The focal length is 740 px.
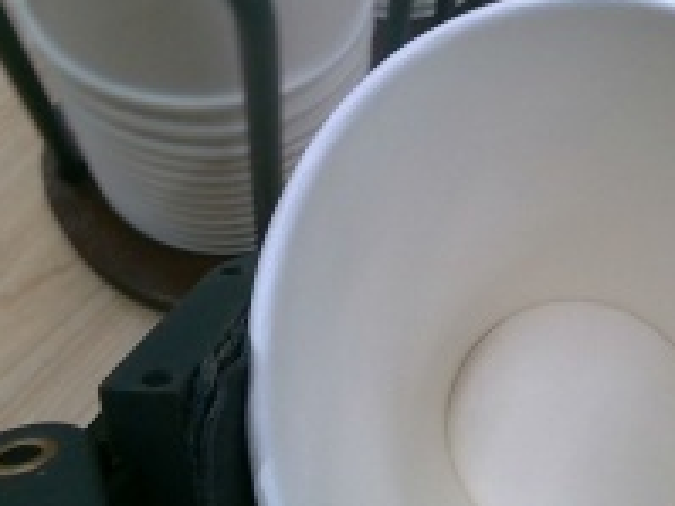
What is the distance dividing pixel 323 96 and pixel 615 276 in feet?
0.269

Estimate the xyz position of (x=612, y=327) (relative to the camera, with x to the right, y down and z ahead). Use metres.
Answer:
(0.051, 0.014, 0.129)

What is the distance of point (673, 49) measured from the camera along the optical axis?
76 millimetres

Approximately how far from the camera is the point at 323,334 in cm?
8.6

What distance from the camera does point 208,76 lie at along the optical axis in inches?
6.05

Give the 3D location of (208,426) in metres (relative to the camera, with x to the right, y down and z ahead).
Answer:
(-0.012, 0.016, 0.071)

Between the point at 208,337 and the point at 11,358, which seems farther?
the point at 11,358

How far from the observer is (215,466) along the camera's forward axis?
71mm

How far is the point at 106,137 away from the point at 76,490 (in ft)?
0.412

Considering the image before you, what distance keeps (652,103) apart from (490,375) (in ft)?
0.216

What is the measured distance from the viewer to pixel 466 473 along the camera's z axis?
127mm

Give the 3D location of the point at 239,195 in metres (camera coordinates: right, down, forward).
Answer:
(-0.023, -0.014, 0.186)

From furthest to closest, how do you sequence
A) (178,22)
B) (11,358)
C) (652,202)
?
(11,358)
(178,22)
(652,202)

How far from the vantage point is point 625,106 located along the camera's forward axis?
8.4cm

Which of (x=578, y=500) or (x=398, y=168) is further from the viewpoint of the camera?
(x=578, y=500)

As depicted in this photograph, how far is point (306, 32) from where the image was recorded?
0.513ft

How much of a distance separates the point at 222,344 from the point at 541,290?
0.070 metres

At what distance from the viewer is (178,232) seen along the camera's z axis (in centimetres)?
20.4

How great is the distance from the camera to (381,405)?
3.89 inches

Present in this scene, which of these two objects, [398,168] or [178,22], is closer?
[398,168]

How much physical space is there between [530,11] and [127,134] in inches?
4.54

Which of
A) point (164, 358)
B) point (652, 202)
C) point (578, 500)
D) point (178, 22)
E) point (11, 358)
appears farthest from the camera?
point (11, 358)

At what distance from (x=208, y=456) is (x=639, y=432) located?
0.083 meters
